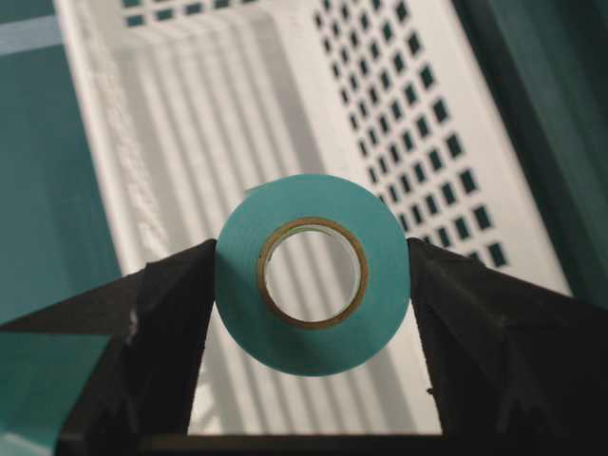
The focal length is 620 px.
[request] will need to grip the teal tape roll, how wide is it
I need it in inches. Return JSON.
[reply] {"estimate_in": 1.8}
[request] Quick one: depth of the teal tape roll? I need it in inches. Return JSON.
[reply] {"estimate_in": 5.8}
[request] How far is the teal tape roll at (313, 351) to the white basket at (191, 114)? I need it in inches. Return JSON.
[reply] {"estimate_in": 8.7}
